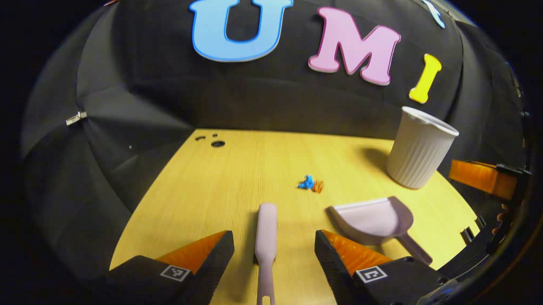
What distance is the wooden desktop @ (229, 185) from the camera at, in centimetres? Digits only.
40.4

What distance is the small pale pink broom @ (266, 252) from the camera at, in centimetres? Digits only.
20.3

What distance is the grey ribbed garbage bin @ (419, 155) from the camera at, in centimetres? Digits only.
34.0

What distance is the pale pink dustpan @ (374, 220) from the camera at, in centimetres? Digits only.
29.7

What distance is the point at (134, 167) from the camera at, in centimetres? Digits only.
50.9

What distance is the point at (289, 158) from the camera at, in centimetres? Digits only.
53.5

